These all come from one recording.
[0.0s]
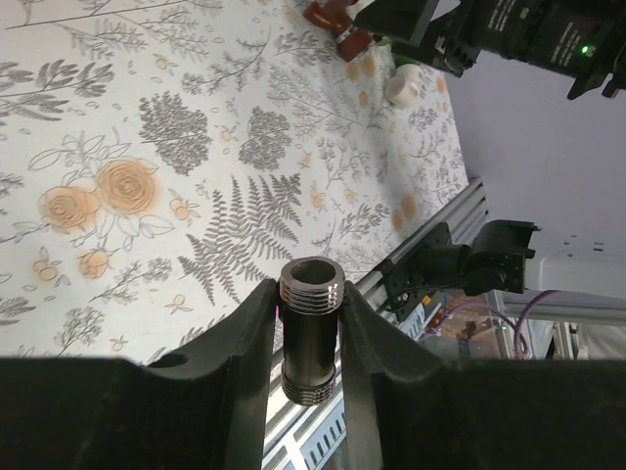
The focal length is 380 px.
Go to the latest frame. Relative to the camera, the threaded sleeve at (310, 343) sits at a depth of 123 mm.
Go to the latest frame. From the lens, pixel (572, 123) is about 638 mm away.
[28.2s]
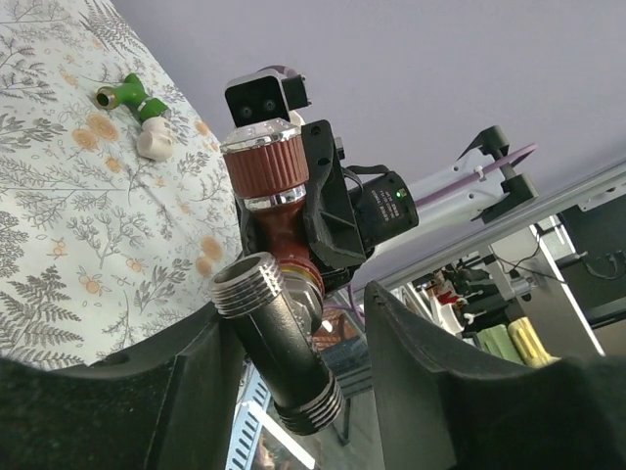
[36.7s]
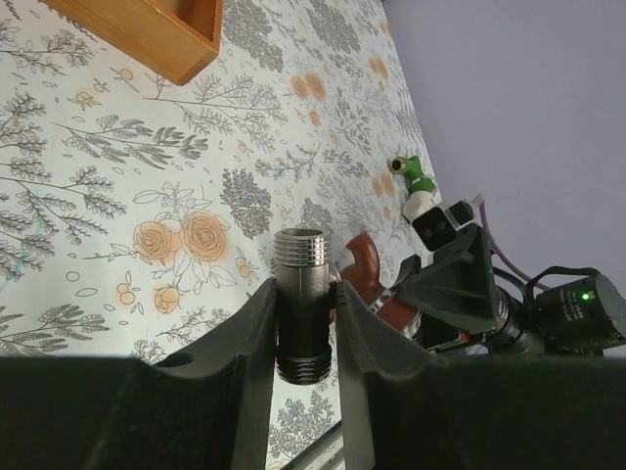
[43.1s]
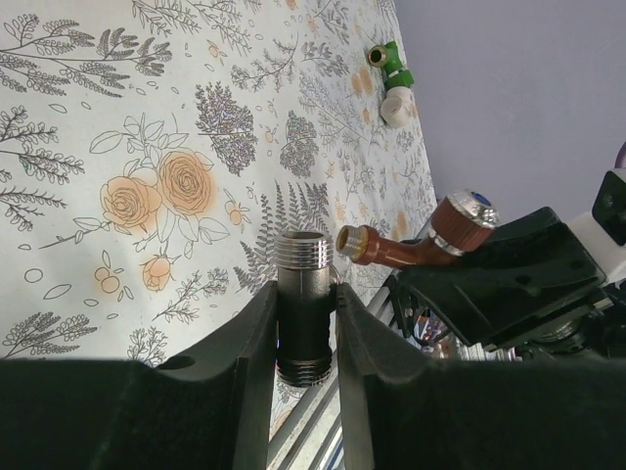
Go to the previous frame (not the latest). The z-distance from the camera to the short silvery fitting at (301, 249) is 121 mm.
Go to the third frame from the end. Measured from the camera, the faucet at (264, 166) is 172 mm away.
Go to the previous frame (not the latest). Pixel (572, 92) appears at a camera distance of 680 mm.
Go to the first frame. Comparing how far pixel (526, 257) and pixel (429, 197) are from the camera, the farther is pixel (429, 197).
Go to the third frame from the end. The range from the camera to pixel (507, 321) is 3094 mm.
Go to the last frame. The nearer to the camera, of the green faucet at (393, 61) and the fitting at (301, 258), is the fitting.
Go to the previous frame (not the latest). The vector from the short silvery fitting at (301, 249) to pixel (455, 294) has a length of 213 mm.
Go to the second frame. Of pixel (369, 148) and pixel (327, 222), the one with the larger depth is pixel (369, 148).
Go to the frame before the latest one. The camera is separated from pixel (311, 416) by 320 mm.
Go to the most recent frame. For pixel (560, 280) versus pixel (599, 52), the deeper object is pixel (599, 52).
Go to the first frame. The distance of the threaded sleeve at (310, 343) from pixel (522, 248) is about 391 mm.
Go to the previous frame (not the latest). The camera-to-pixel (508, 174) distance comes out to 748 mm.
